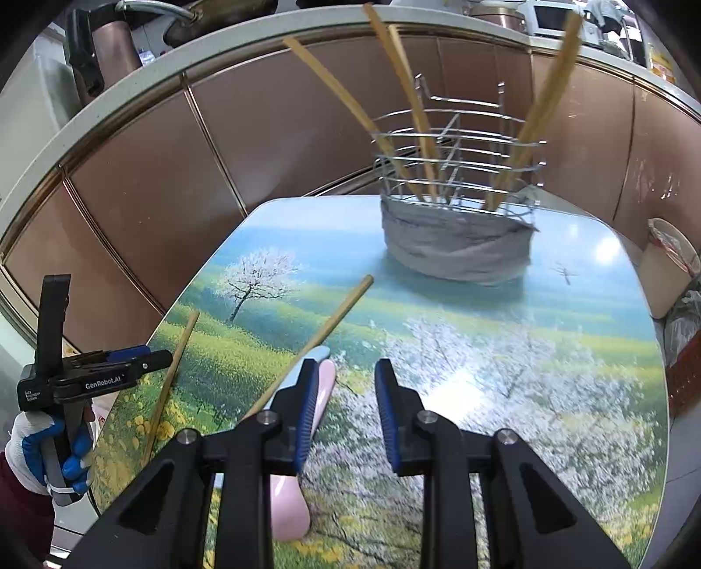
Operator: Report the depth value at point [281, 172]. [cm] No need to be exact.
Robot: 46 centimeters
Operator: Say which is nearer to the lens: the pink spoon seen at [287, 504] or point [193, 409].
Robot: the pink spoon seen at [287, 504]
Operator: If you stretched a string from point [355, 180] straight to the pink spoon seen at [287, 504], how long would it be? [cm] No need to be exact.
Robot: 57 centimeters
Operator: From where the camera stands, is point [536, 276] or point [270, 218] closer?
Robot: point [536, 276]
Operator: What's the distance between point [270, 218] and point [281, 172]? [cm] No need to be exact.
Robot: 11 centimeters
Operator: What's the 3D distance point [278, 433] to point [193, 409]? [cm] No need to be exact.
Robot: 20 centimeters
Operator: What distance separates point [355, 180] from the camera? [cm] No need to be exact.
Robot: 55 centimeters
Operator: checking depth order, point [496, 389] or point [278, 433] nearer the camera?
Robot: point [278, 433]
